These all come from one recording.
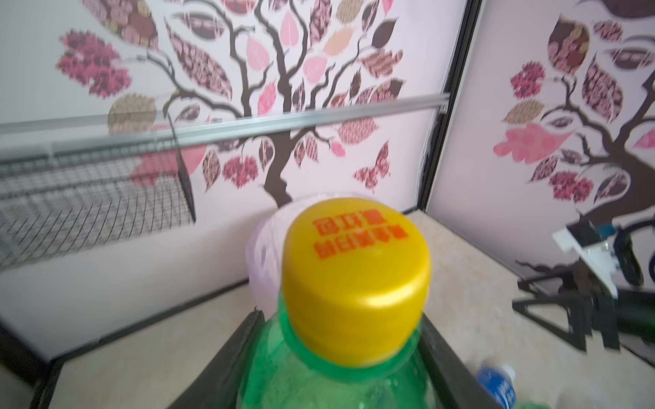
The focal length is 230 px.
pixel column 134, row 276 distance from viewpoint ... 20.6 inches.
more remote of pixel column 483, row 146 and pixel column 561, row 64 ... Pixel column 483, row 146.
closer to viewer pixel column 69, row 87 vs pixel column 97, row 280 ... Pixel column 69, row 87.
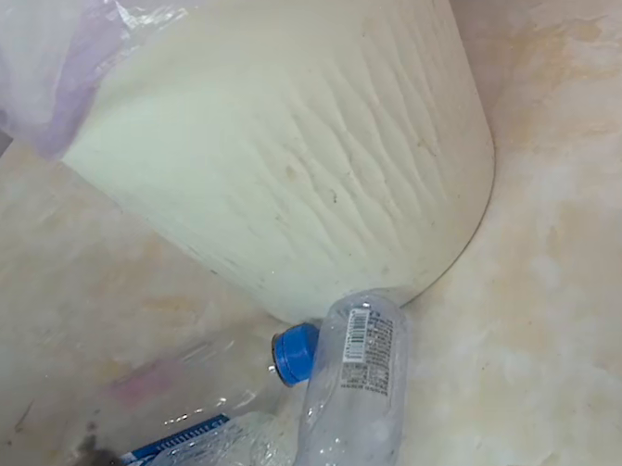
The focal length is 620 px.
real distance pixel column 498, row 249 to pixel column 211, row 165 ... 8.0 inches.
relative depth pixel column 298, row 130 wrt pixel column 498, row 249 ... -4.4 inches.
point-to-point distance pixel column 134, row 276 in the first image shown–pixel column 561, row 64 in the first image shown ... 44.7 inches.
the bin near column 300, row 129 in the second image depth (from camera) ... 11.5 inches.
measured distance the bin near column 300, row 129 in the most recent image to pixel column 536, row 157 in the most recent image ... 8.3 inches.
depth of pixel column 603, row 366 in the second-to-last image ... 19.8 inches.
